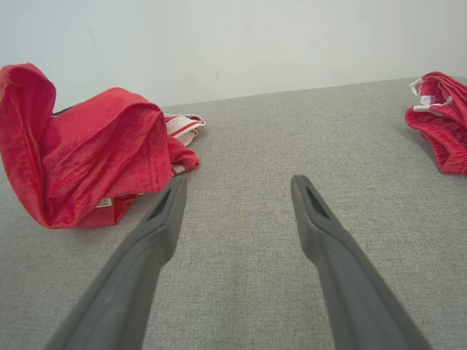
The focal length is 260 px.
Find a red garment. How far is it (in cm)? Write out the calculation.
Location: (90, 154)
Endpoints: (9, 181), (133, 94)
Apparent size = sqrt((133 - 9)**2 + (181 - 94)**2) = 151 px
Actual size ~ 10.8 cm
Depth = focal length * actual size / apparent size = 260 * 10.8 / 151 = 18.6 cm
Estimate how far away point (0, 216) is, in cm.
27.3
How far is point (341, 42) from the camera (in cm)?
54.8
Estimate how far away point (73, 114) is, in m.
0.20
